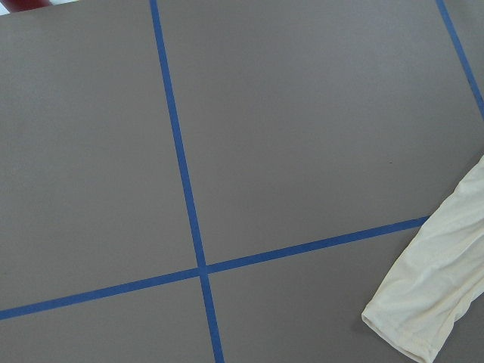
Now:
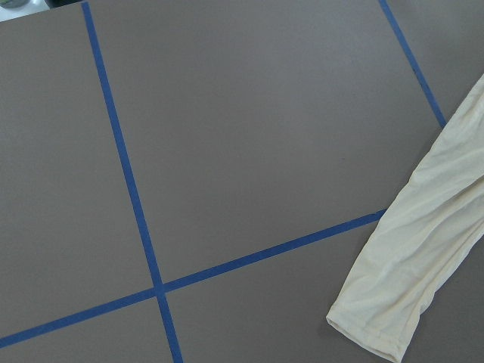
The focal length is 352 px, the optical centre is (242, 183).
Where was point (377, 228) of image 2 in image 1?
[419, 233]
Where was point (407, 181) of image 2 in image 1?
[453, 191]
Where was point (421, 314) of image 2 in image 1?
[455, 322]
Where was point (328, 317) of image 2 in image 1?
[364, 314]
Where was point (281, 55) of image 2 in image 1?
[337, 55]
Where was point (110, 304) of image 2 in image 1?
[156, 279]
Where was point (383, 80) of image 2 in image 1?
[436, 88]
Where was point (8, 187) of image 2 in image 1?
[69, 160]
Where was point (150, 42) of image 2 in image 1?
[210, 33]
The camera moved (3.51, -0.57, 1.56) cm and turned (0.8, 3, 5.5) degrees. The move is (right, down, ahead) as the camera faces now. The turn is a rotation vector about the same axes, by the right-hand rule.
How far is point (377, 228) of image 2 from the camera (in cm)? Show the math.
In image 1: (419, 233)
Lens distortion: small
With the camera's turn undone = (419, 233) rotated by (-0.8, -3, -5.5) degrees = (401, 221)
Shift in x = 401 − 377 = 24 px
Pixels from centre = 401 − 242 = 159 px
Depth = (focal length × move right − pixels from centre × move ahead) / shift = (352 × 3.51 − 159 × 1.56) / 24 = (1235.52 − 248.04) / 24 = 987.48 / 24 = 41.1 cm
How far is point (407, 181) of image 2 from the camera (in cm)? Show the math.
In image 1: (453, 191)
Lens distortion: small
With the camera's turn undone = (453, 191) rotated by (-0.8, -3, -5.5) degrees = (429, 177)
Shift in x = 429 − 407 = 22 px
Pixels from centre = 429 − 242 = 187 px
Depth = (focal length × move right − pixels from centre × move ahead) / shift = (352 × 3.51 − 187 × 1.56) / 22 = (1235.52 − 291.72) / 22 = 943.8 / 22 = 42.9 cm
